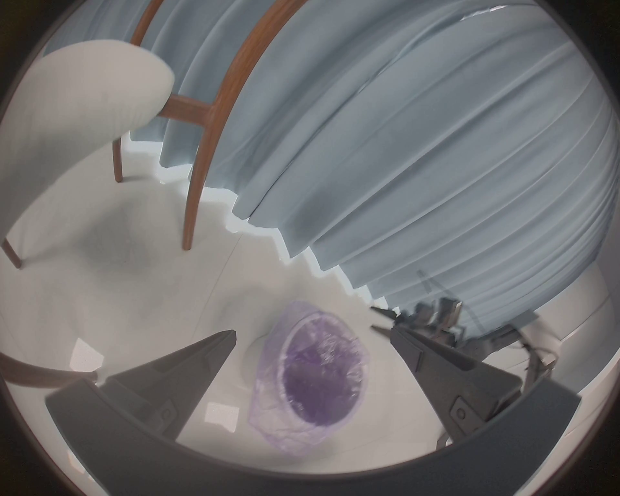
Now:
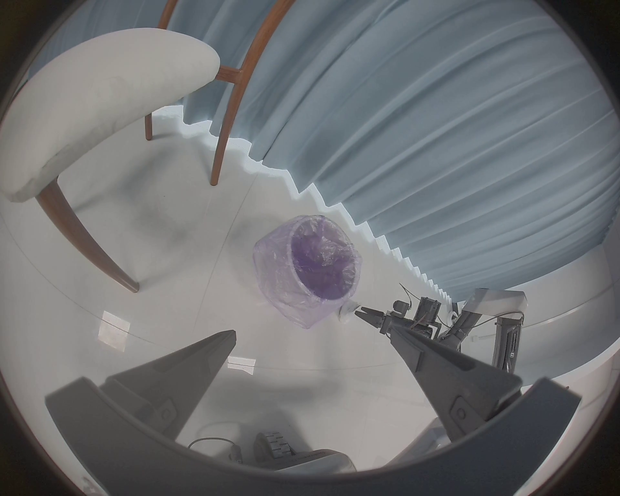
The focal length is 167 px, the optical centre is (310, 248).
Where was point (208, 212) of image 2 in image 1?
[177, 287]
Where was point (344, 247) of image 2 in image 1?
[349, 343]
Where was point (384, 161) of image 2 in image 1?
[392, 225]
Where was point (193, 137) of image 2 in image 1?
[169, 183]
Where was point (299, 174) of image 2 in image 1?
[293, 235]
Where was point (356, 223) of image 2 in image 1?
[355, 286]
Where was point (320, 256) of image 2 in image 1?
[318, 356]
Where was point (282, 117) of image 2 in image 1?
[274, 170]
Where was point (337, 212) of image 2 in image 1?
[333, 276]
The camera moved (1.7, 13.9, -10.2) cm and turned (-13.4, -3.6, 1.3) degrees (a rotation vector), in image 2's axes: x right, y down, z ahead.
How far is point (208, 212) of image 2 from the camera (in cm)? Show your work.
Same point in image 1: (177, 287)
Lens distortion: too large to triangulate
Depth by eye: about 49.8 cm
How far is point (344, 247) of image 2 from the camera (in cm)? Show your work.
Same point in image 1: (349, 343)
Lens distortion: too large to triangulate
Depth by eye: about 48.5 cm
